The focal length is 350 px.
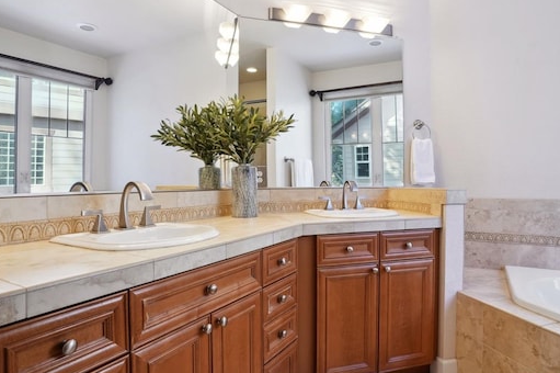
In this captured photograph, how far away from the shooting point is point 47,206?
1.26 m

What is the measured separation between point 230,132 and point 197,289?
103cm

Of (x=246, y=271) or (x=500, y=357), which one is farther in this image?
(x=500, y=357)

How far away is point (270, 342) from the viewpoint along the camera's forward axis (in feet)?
4.86

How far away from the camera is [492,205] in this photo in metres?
2.31

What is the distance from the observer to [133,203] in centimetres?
155

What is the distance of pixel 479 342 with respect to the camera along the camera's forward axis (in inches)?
70.5

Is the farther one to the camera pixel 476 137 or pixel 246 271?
pixel 476 137

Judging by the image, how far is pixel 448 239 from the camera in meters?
1.90

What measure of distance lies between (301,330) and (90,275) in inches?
46.4

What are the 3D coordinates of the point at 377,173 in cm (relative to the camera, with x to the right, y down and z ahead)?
(69, -9, 245)

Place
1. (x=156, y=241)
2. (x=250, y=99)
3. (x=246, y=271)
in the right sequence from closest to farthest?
(x=156, y=241)
(x=246, y=271)
(x=250, y=99)

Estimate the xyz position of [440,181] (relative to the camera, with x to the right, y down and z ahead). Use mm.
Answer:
(1134, -36, 2457)

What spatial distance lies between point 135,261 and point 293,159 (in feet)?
5.10

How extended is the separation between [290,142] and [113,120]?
44.1 inches

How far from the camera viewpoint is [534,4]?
7.28 ft

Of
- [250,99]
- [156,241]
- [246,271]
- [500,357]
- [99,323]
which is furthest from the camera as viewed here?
[250,99]

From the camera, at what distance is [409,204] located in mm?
2239

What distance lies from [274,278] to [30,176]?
0.99 m

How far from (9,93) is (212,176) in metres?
1.01

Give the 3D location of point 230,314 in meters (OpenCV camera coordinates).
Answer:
(-0.17, 0.44, 1.23)

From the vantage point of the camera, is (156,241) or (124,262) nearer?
(124,262)

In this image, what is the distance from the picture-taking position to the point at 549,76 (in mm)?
2176
